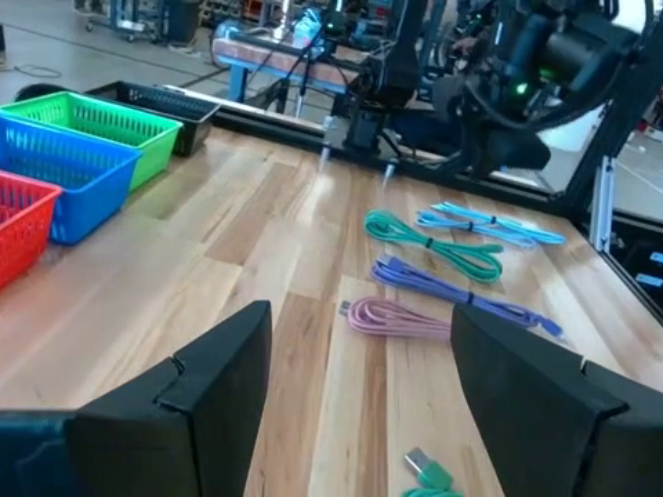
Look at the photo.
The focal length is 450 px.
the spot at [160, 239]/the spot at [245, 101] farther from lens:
The spot at [245, 101].
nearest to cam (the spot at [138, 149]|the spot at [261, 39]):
The spot at [138, 149].
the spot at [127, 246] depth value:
391mm.
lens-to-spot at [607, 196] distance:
696mm.
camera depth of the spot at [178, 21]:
4950mm.
